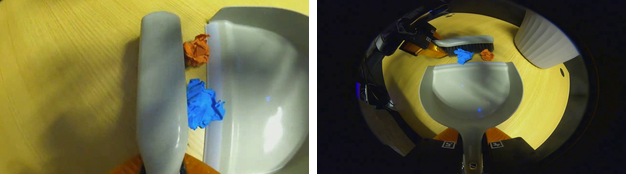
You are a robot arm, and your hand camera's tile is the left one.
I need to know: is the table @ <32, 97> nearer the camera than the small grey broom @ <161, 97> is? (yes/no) no
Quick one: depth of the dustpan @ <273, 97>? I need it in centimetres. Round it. ~19 centimetres
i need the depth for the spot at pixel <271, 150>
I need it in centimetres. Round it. ~17 centimetres
